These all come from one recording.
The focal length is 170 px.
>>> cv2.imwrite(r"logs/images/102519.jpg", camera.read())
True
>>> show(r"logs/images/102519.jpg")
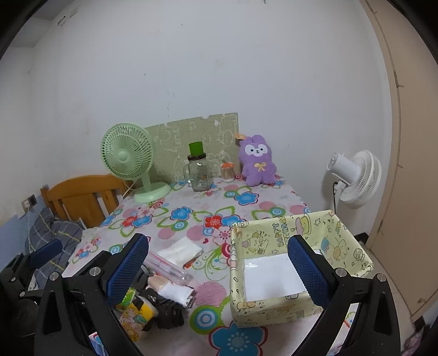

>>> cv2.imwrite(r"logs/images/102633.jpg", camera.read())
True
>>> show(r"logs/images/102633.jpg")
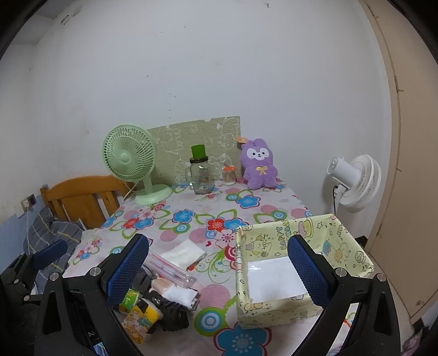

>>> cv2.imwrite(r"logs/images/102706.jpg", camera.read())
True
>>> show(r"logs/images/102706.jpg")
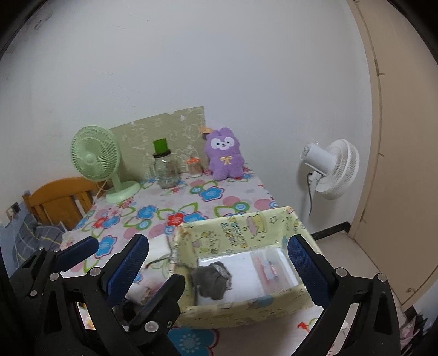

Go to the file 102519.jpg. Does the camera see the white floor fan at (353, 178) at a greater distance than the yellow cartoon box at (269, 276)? Yes
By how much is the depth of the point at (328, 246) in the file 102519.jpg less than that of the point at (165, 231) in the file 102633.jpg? 20.9 cm
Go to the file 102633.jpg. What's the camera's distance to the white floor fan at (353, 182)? 57.8 cm
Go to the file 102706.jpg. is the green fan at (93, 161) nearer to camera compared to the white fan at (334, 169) Yes
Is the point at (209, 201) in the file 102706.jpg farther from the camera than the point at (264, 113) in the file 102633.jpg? No
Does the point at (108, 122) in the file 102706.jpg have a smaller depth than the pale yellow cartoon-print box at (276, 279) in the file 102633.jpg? No
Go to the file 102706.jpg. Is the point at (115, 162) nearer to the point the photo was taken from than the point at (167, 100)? Yes
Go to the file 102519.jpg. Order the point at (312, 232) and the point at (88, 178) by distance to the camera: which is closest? The point at (312, 232)
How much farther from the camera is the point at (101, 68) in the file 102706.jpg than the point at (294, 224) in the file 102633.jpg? 21.2 cm
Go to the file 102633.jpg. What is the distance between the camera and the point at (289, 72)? 58.3 cm
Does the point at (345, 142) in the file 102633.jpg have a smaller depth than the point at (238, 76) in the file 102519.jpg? No
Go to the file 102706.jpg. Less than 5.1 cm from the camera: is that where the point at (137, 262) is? No
